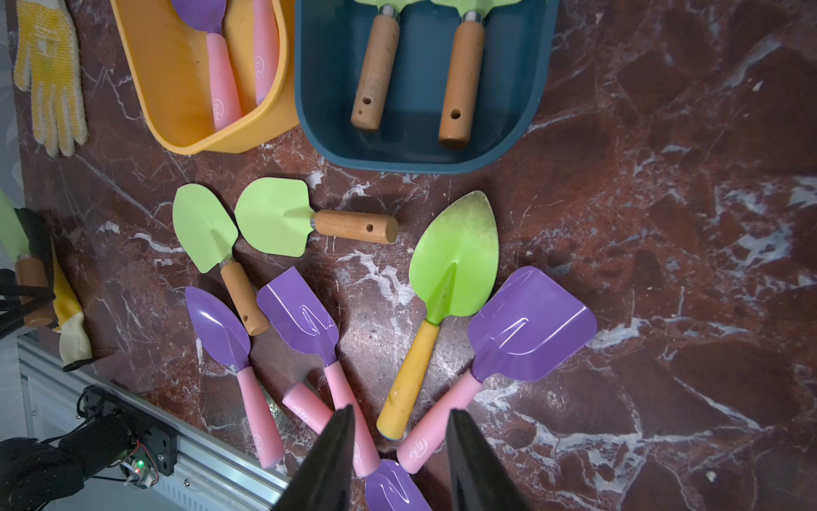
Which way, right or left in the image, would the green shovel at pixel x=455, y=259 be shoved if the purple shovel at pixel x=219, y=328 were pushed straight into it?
Right
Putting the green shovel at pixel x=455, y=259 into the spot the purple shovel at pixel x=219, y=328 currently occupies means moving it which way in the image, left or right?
Left
